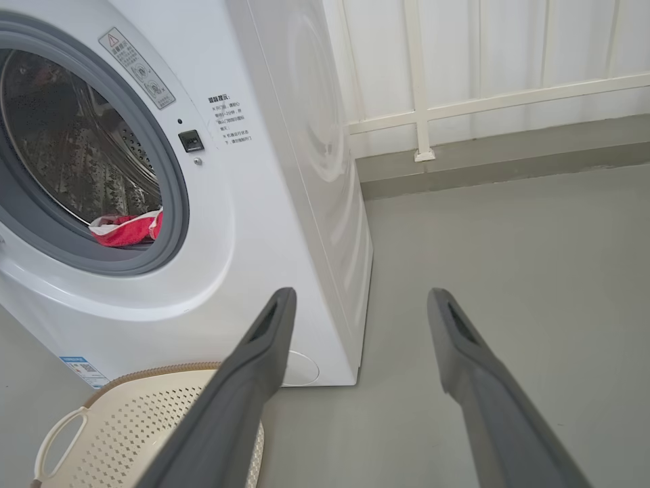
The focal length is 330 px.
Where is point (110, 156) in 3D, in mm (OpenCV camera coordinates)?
(-436, -178, 700)

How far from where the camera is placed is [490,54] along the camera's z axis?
3.180 feet

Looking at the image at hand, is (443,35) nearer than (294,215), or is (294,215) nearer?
(294,215)

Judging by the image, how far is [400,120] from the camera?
3.668ft

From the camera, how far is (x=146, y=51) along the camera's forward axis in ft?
1.09

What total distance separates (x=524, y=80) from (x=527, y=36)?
126 mm

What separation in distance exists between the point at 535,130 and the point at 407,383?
105.2cm

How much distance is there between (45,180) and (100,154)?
141 millimetres

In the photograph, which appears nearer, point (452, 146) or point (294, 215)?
point (294, 215)

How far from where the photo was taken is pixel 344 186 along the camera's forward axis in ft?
2.09

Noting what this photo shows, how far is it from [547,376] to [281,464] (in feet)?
1.47

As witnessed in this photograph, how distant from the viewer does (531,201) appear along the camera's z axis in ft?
2.95

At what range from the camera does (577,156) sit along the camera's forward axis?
3.115 ft

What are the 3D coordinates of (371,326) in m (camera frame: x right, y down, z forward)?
(0.101, 0.176, 0.701)

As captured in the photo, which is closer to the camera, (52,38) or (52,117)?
(52,38)

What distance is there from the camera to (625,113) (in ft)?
3.36

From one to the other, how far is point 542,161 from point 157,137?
1066 mm

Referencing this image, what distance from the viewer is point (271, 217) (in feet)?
1.31

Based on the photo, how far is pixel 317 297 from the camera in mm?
463

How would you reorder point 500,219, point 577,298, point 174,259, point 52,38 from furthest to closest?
point 500,219 > point 577,298 > point 174,259 > point 52,38

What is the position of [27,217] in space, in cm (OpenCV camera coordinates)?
(-44.8, -3.9, 52.0)

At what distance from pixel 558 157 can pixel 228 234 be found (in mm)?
1034

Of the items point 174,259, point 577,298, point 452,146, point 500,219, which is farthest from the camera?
point 452,146
